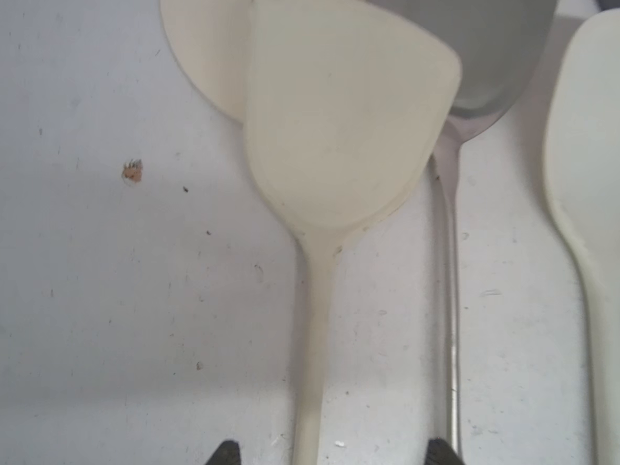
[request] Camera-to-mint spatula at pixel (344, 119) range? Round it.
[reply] 17 cm
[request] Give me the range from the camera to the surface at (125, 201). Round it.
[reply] 18 cm
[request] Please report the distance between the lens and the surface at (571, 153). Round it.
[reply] 20 cm
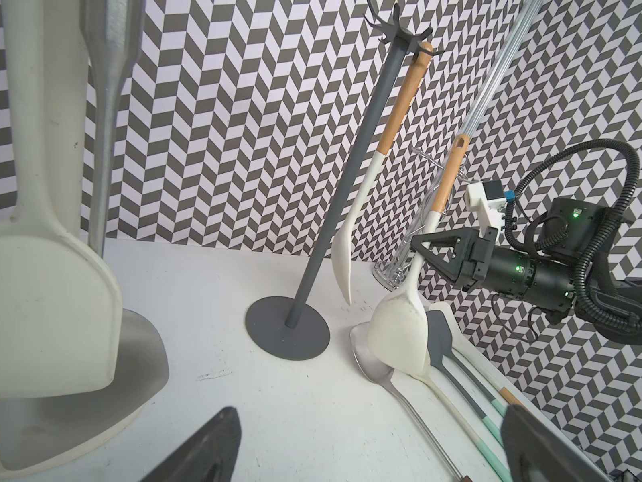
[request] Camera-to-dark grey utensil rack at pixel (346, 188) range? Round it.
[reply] 37 cm
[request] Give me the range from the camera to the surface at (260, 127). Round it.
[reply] 52 cm
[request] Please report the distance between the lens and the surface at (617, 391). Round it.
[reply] 46 cm
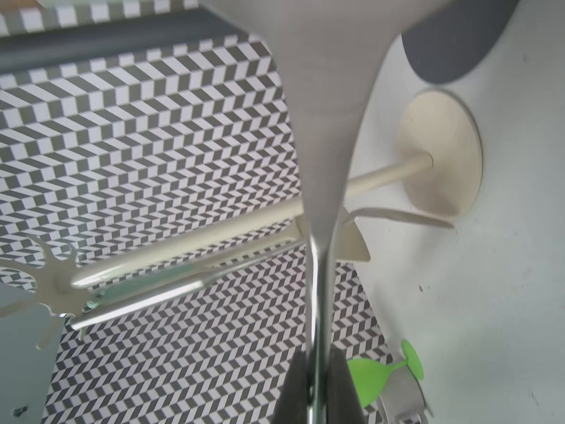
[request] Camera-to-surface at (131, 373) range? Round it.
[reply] 65 cm
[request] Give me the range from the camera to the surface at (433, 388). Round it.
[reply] 40 cm
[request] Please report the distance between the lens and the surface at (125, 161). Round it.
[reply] 50 cm
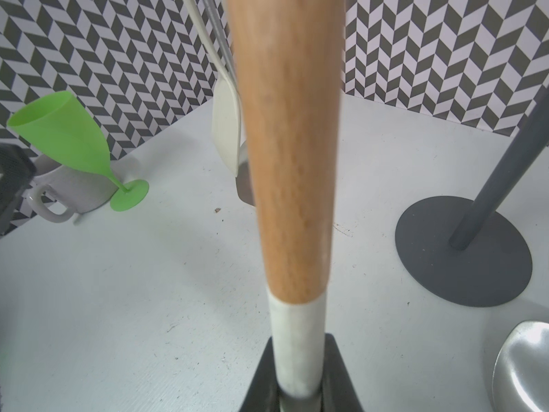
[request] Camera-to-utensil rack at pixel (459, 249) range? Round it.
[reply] 26 cm
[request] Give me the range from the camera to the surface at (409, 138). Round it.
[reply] 40 cm
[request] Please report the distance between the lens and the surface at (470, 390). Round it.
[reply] 19 cm
